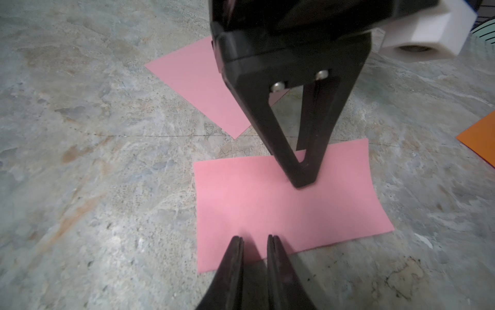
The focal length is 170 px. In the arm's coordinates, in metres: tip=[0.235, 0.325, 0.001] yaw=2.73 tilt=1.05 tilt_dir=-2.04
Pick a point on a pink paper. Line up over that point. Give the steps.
Pink paper: at (186, 69)
Where the gripper would land: (252, 252)
Gap right in the image: about -0.069 m
Gap up in the image: about 0.153 m
Image right, in the arm's axes = (cos(yaw), sin(yaw)) = (cos(2.73), sin(2.73)) = (-0.916, 0.400)
Image up, in the arm's axes = (-sin(yaw), cos(yaw)) = (-0.400, -0.916)
Move = gap right * image right + gap up * image up = -0.069 * (-0.916, 0.400) + 0.153 * (-0.400, -0.916) = (0.002, -0.168) m
New position = tip + move = (0.235, 0.325) + (0.002, -0.168) = (0.237, 0.157) m
Distance to move = sqrt(0.002^2 + (-0.168)^2) = 0.168 m
Lined up to begin with (within 0.02 m)? 0.168 >= 0.02, so no
